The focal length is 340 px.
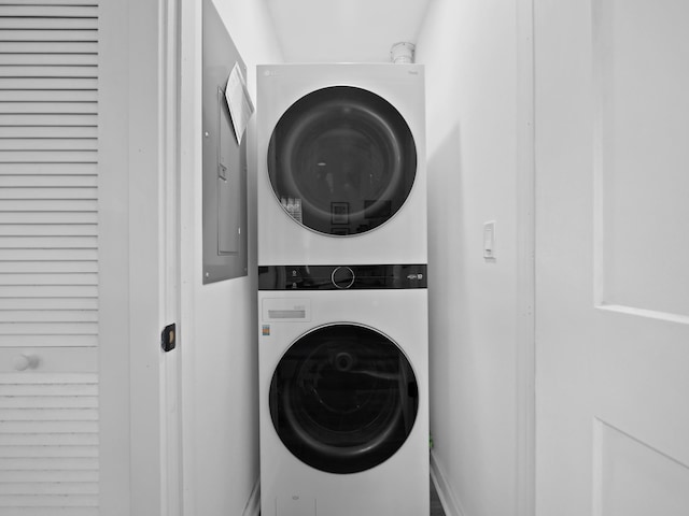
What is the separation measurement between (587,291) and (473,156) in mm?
749

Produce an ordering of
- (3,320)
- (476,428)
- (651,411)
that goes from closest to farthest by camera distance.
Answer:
(651,411), (3,320), (476,428)

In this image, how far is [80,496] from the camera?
685mm

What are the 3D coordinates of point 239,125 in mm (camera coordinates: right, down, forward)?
(-394, -499, 1277)

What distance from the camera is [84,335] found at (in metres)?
0.69

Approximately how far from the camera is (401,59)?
7.02ft

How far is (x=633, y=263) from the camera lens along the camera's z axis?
1.69 ft

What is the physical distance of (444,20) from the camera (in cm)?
154

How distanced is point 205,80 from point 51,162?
0.45 metres

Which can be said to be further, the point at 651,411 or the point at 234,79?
the point at 234,79

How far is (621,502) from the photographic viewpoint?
0.54 meters

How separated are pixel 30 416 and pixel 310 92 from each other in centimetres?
122

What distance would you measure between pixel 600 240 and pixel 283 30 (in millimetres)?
2098

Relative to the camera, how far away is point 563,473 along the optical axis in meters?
0.68

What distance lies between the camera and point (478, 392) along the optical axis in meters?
1.18

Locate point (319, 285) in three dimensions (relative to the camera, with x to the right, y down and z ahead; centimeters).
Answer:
(-10, 11, 130)

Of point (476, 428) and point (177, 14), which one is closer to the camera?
point (177, 14)

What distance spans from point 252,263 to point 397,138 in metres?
0.79

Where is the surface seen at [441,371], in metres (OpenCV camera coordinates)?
(0.45, 0.53, 1.57)

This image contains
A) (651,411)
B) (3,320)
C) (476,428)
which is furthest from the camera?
(476,428)

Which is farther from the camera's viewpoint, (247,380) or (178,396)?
(247,380)

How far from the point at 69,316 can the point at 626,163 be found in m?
1.04

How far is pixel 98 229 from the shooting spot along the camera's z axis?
0.69 meters
